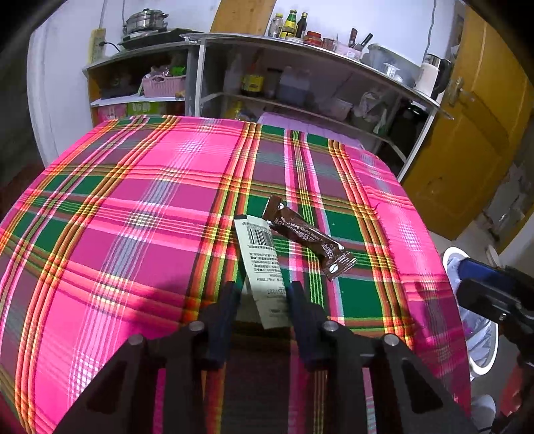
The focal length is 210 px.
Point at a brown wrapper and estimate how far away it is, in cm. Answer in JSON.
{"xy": [336, 259], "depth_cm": 14.8}
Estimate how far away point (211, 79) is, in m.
0.775
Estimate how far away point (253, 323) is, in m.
0.116
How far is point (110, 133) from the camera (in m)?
0.248
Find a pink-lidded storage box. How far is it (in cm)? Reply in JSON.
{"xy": [158, 85], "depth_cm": 63.0}
